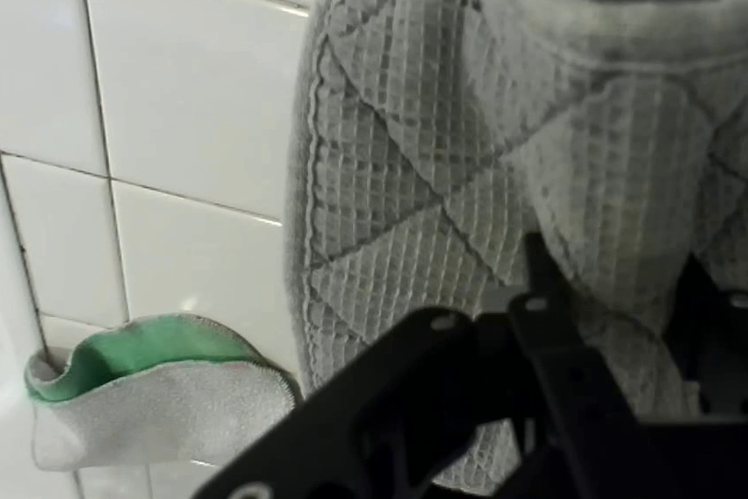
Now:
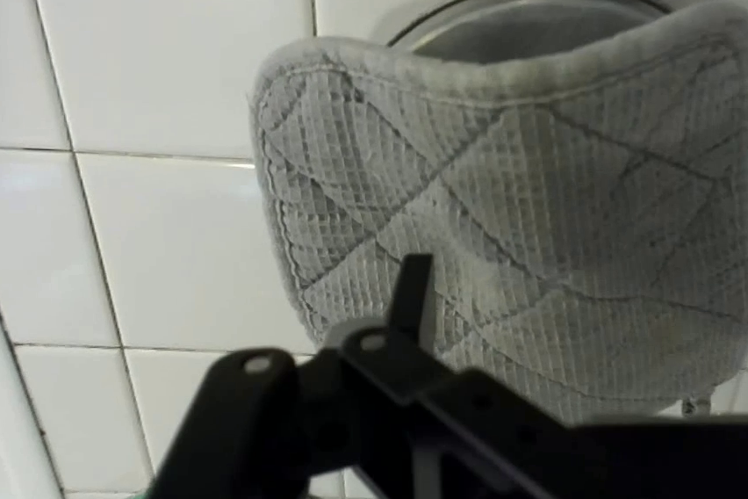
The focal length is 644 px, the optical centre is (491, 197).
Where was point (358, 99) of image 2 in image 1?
moved
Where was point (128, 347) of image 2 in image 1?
[115, 179]
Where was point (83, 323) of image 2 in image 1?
[73, 145]
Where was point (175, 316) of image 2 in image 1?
[167, 157]
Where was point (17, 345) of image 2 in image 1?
[4, 154]
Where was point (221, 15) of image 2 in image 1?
out of view
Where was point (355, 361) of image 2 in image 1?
on the gripper
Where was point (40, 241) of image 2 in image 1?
[36, 46]
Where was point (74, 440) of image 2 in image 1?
[53, 264]
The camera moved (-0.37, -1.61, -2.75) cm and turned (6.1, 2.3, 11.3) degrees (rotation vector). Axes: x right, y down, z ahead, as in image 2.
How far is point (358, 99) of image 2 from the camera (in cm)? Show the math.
In image 1: it moved, so can't triangulate
Depth ≈ 16.8 cm
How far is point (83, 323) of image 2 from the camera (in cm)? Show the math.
In image 1: (73, 145)
Lens distortion: small
Corrected for the turn = (73, 145) rotated by (-6.1, -2.3, -11.3) degrees = (38, 301)
Parallax in x = 38 - 83 = -45 px
Pixels from centre = 38 - 491 = -453 px
Depth = (focal length · move right - pixels from centre · move ahead) / parallax = (644 · (-0.37) - (-453) · (-2.75)) / (-45) = (-238.28 - 1245.75) / (-45) = -1484.03 / (-45) = 33.0 cm
